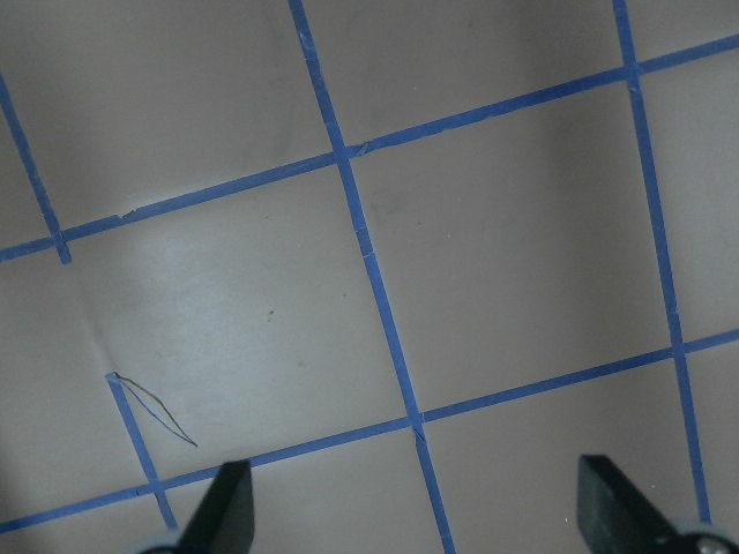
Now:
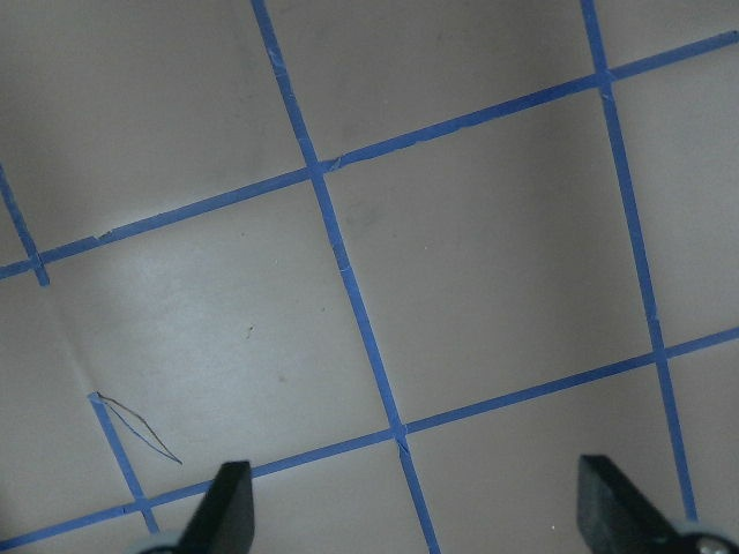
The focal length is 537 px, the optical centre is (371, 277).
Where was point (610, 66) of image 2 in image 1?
[638, 59]
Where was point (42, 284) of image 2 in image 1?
[63, 262]
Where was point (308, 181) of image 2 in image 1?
[334, 166]
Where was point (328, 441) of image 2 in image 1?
[344, 428]
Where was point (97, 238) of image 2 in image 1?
[121, 217]
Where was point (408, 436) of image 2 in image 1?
[424, 425]
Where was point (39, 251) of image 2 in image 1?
[62, 228]
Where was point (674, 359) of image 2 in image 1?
[693, 354]
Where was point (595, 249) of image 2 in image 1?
[617, 242]
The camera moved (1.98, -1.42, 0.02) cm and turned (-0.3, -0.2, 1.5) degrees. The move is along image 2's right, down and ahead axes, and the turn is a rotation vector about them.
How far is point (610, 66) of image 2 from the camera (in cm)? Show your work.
Same point in image 1: (638, 59)
Lens distortion: small
Without the rotation = (638, 59) rotated by (0.3, 0.2, -1.5) degrees = (635, 48)
Parallax in x = 635 - 610 = 25 px
Pixels from centre = 635 - 371 = 264 px
Depth = (focal length × move right - pixels from centre × move ahead) / parallax = (537 × 1.98 - 264 × 0.02) / 25 = (1063.26 - 5.28) / 25 = 1057.98 / 25 = 42.3 cm
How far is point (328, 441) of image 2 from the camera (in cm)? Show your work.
Same point in image 1: (344, 428)
Lens distortion: small
Without the rotation = (344, 428) rotated by (0.3, 0.2, -1.5) degrees = (350, 426)
Parallax in x = 350 - 328 = 22 px
Pixels from centre = 350 - 371 = -21 px
Depth = (focal length × move right - pixels from centre × move ahead) / parallax = (537 × 1.98 - (-21) × 0.02) / 22 = (1063.26 - (-0.42)) / 22 = 1063.68 / 22 = 48.3 cm
